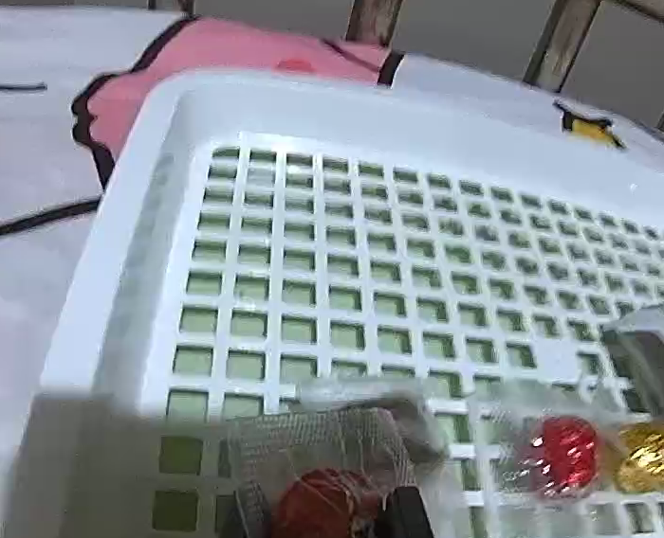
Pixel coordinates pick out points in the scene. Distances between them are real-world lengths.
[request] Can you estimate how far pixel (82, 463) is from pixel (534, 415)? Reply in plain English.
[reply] ~13.5 centimetres
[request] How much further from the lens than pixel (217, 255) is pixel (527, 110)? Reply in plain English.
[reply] My estimate is 16.6 centimetres.
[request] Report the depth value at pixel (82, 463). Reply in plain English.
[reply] 11.5 centimetres from the camera.
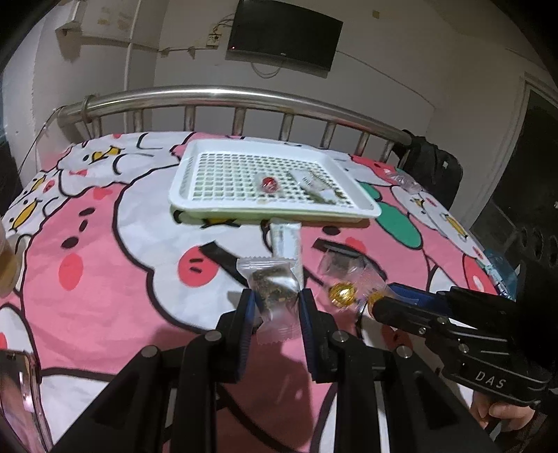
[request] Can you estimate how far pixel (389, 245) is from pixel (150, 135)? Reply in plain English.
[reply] ~57.8 centimetres
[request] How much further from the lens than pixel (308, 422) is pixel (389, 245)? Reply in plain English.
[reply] My estimate is 19.3 centimetres.
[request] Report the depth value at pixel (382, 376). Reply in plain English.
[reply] 6.2 centimetres from the camera.
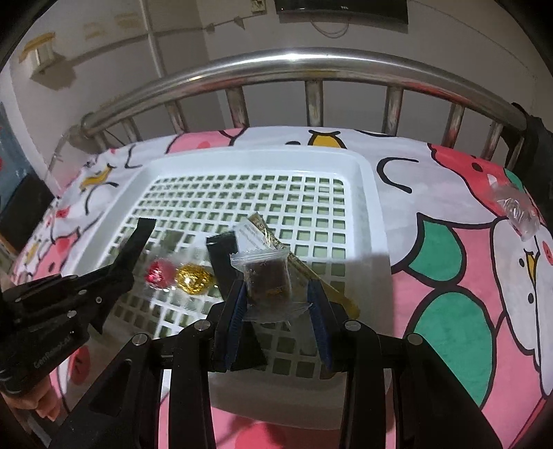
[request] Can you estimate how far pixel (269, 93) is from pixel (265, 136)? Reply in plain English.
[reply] ~111.1 centimetres
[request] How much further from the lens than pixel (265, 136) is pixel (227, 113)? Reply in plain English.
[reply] My estimate is 102.9 centimetres.
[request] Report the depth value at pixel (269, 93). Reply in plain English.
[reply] 116.2 centimetres from the camera.
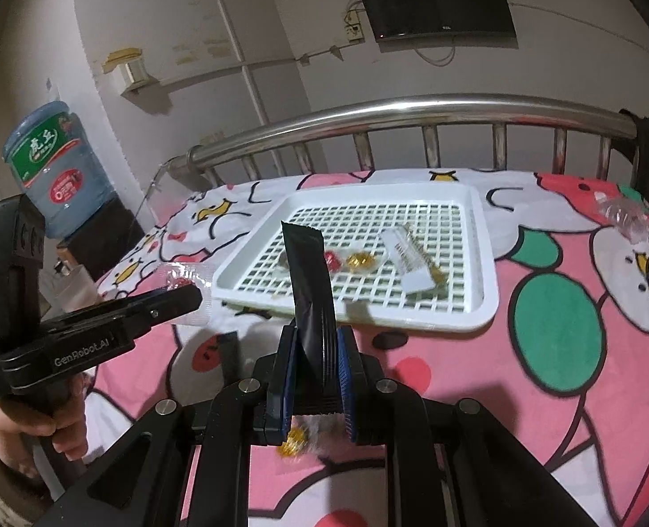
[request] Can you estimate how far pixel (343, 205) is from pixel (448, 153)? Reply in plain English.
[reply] ~122.6 centimetres
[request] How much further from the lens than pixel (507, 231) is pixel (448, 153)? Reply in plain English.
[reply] My estimate is 102.6 centimetres.
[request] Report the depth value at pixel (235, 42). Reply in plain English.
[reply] 82.3 centimetres from the camera.
